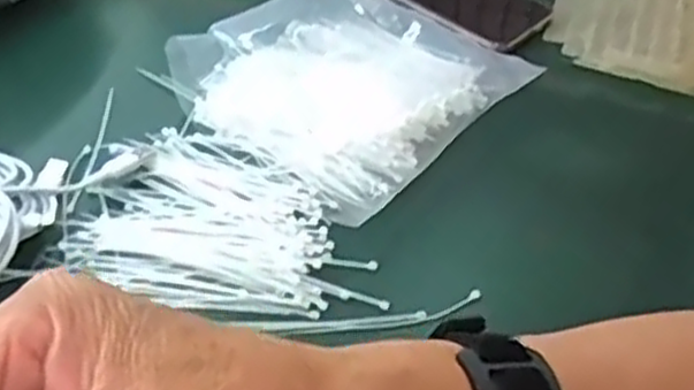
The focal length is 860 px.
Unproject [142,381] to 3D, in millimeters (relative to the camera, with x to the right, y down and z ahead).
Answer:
(-52, 48, 218)

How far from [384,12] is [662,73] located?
0.656 ft

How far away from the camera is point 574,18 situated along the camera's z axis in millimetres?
639

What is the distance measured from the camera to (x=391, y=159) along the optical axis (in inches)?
20.11

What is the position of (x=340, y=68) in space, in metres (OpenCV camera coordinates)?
(-0.005, -0.084, 0.565)

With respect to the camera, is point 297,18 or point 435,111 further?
point 297,18

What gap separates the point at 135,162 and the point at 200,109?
2.53 inches

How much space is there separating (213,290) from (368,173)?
0.118m

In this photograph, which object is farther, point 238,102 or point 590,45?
point 590,45

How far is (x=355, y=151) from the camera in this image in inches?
20.34

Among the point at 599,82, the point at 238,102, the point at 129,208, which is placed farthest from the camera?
the point at 599,82

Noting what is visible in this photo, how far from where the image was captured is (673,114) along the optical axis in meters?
0.578

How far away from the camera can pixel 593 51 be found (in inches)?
24.49

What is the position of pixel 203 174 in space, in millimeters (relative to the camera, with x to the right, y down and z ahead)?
(-86, -12, 509)

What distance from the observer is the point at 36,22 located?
0.667m

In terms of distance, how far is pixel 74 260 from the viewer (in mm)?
461

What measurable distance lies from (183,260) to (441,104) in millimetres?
192

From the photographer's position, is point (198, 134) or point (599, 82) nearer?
point (198, 134)

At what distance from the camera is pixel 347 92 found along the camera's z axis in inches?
21.58

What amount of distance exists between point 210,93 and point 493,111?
18.6 centimetres

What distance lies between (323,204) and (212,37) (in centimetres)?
13.6

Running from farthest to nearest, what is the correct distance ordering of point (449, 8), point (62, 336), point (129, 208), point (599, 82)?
point (449, 8) → point (599, 82) → point (129, 208) → point (62, 336)

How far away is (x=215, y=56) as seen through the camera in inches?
21.47
